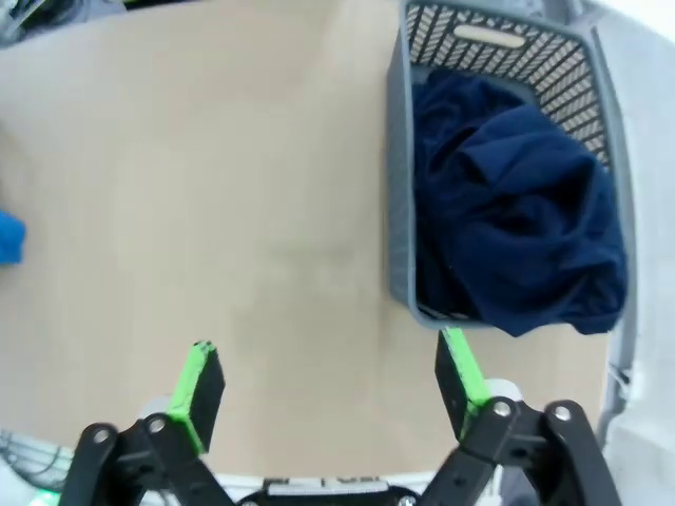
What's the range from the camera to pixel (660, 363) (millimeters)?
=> approximately 1085 millimeters
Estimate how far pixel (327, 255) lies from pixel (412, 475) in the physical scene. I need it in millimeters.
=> approximately 274 millimeters
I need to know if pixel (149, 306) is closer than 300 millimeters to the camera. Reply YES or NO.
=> NO
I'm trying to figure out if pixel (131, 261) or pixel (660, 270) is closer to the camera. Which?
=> pixel (131, 261)
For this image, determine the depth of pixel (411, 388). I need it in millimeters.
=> approximately 400 millimeters
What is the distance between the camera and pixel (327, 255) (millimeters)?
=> approximately 407 millimeters
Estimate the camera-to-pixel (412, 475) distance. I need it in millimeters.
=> approximately 390 millimeters
